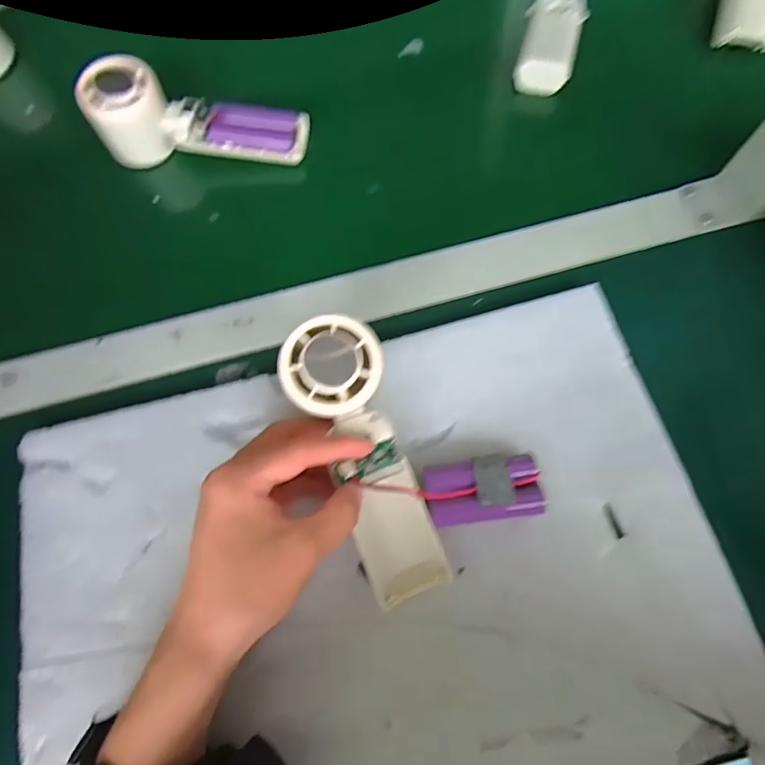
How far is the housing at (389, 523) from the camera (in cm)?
26.6
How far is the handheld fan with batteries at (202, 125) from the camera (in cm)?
36.3
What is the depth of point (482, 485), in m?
0.262
